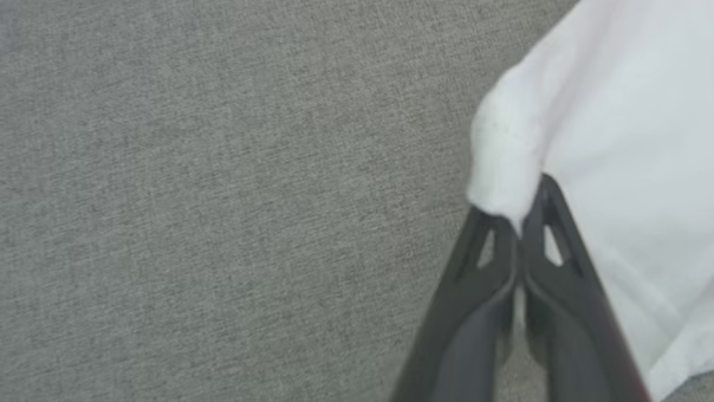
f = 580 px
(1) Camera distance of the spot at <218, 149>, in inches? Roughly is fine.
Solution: 8 in.
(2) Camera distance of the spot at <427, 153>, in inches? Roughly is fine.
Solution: 7 in.
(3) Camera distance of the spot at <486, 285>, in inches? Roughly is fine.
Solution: 3 in.
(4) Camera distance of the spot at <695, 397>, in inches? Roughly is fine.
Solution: 6 in.
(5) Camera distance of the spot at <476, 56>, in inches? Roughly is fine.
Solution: 8 in.
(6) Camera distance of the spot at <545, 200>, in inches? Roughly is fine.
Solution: 4 in.
